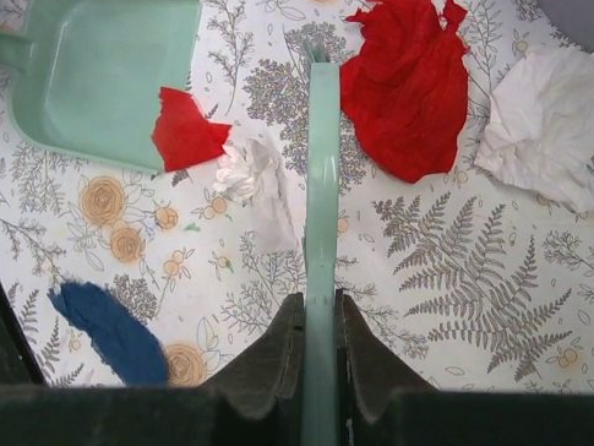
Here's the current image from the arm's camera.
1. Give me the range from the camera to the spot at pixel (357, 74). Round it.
Close to 13 inches.
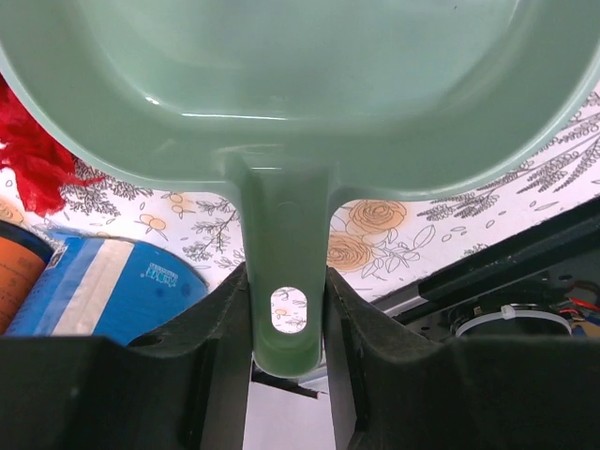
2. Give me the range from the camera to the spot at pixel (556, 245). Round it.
Close to 8 inches.
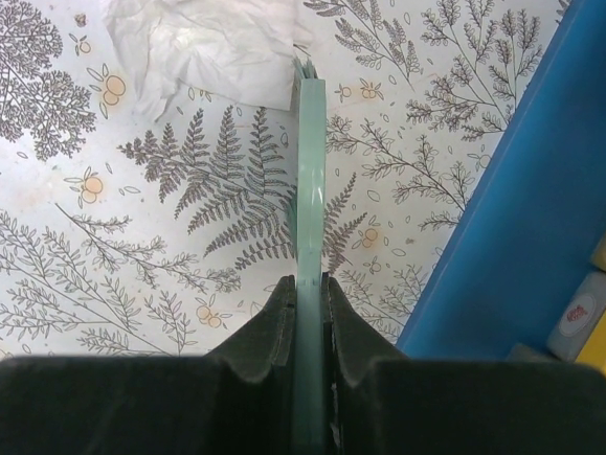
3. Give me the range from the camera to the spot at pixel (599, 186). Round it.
Close to 11 inches.
